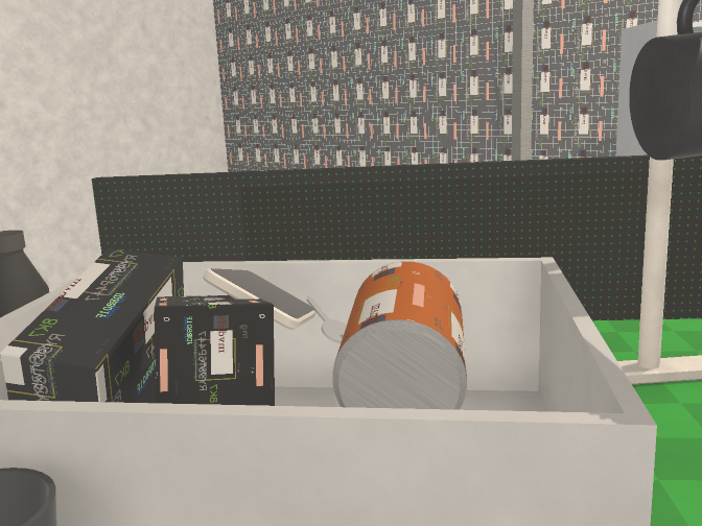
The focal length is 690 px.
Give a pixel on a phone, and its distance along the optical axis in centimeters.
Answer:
(261,289), 49.1 centimeters

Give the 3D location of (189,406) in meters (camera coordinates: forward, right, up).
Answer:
(0.328, -0.077, -0.069)

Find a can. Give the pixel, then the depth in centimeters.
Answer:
(403, 342), 36.7 centimeters

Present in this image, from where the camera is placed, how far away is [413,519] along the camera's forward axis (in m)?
0.318

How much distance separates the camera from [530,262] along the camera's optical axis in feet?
1.877

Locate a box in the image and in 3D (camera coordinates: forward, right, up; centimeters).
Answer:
[214,351], at (37.9, -7.5, -4.9)

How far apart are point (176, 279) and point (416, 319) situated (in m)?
0.237

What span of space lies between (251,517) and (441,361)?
12.5 cm

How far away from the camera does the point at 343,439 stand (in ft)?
1.026

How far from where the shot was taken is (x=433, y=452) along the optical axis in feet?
1.011

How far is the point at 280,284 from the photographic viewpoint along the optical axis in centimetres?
60.7

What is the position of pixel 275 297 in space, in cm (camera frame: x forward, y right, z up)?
(48.8, -5.4, -2.5)

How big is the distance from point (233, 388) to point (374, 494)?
0.106m

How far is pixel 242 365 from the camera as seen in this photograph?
0.383m

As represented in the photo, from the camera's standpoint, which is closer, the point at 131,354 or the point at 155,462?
the point at 155,462

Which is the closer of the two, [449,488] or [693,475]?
[449,488]

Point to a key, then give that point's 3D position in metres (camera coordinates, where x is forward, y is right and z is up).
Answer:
(329,326), at (0.547, -0.017, -0.050)

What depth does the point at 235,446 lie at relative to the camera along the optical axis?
12.65 inches

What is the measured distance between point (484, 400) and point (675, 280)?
0.521m

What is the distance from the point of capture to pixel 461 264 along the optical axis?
580 millimetres
